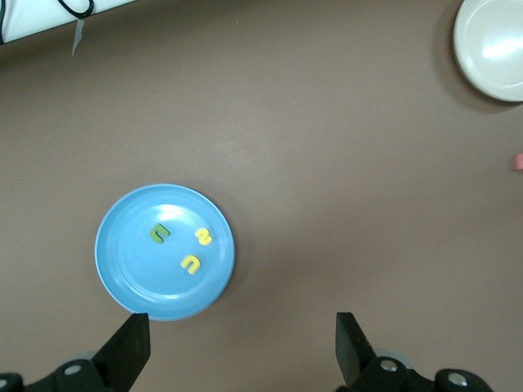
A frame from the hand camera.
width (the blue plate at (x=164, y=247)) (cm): 19.7
